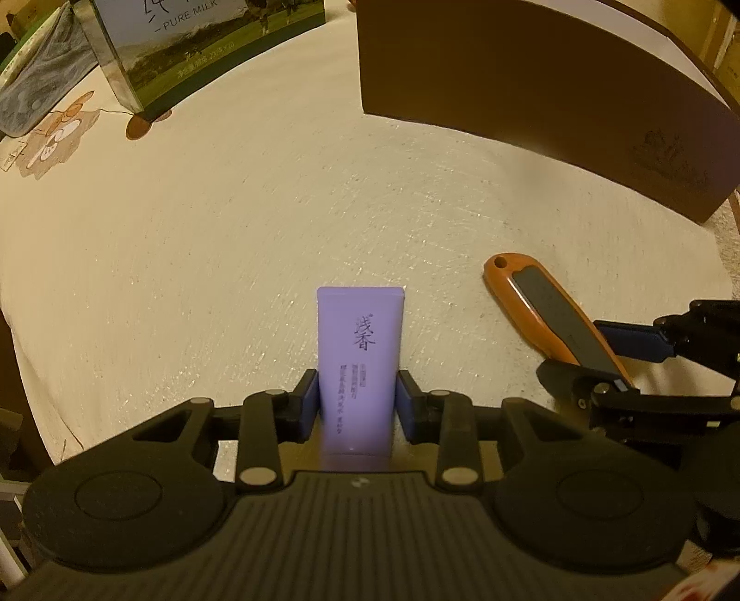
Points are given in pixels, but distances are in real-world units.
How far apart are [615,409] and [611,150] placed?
0.201 meters

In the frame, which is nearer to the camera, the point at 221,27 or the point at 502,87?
the point at 502,87

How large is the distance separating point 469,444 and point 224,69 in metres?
0.408

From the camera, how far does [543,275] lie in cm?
16.5

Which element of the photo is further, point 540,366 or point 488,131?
point 488,131

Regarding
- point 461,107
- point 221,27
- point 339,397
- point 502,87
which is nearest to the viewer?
point 339,397

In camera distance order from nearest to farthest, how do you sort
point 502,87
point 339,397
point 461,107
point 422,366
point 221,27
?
point 339,397
point 422,366
point 502,87
point 461,107
point 221,27

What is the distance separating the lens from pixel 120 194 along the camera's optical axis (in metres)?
0.235

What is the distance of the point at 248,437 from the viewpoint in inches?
2.97

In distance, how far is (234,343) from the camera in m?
0.176

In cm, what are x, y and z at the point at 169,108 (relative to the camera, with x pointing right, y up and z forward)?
(-20.0, 19.5, 28.4)

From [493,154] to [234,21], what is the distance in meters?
0.305

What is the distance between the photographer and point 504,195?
0.689ft

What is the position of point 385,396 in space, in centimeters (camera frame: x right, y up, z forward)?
(1.1, -4.3, 13.9)

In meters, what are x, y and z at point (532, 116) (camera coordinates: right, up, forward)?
(0.124, 0.128, 0.201)

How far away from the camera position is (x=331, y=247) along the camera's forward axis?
0.650ft

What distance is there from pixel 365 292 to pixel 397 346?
0.097 feet

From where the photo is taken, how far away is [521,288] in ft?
0.533

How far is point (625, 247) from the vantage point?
7.48 inches

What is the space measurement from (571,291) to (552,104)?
0.130 metres

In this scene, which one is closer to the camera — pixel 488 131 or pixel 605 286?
pixel 605 286

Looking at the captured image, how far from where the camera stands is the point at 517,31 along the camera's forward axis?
148 mm

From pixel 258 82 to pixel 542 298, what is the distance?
31.7 centimetres
